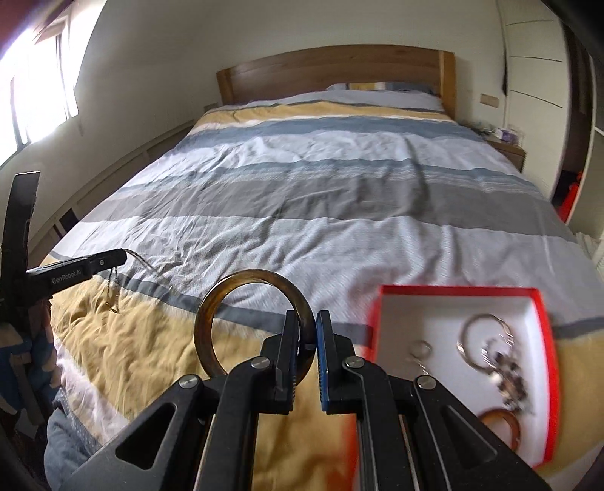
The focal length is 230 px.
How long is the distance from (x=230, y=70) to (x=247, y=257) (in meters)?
1.949

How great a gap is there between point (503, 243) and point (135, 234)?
0.732 metres

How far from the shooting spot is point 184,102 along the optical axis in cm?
162.0

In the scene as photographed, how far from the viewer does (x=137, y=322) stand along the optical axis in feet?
0.867

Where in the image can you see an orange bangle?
(504, 416)

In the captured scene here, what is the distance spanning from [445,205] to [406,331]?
26.1 centimetres

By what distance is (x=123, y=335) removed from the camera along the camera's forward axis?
24.8 centimetres

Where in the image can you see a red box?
(545, 340)

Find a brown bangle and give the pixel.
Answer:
(211, 298)

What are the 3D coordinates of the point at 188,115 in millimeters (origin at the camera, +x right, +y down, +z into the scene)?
(-1152, -1378, 1733)

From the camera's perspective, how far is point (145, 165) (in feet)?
4.766

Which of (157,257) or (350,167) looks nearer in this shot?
(157,257)

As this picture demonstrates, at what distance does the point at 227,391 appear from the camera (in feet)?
0.204

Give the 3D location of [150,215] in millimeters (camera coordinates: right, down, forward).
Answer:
(-407, -109, 498)

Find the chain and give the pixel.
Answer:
(112, 293)

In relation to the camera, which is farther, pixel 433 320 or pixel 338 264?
pixel 338 264

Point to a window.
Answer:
(37, 94)

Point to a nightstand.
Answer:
(507, 149)

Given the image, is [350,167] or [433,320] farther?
[350,167]

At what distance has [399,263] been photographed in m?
0.280

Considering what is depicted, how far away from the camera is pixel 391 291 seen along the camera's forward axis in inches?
8.89

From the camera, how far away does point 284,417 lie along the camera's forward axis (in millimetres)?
175

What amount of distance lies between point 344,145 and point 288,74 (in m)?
1.288
